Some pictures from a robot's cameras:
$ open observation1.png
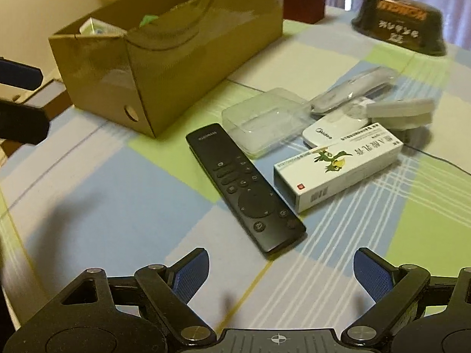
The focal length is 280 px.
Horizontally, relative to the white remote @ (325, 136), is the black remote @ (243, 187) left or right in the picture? left
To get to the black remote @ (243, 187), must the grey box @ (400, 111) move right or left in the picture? left
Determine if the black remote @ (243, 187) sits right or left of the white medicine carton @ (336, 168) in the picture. left
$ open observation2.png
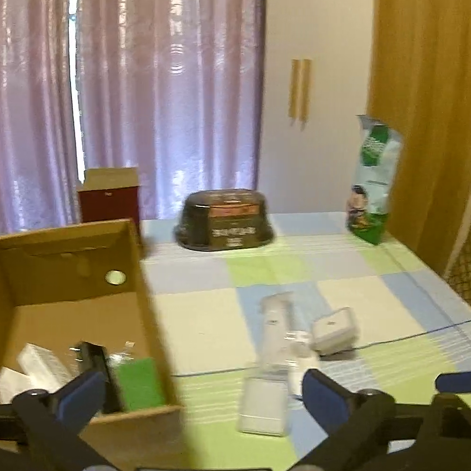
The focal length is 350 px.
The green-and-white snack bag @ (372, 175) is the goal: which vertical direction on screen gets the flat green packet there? up
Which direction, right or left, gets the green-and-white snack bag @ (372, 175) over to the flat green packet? left
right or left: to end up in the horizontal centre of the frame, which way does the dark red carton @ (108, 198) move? right
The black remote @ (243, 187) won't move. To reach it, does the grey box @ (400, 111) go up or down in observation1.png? down
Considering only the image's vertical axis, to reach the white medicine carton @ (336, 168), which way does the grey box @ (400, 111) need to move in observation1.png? down
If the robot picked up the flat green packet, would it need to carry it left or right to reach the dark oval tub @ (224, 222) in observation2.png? right
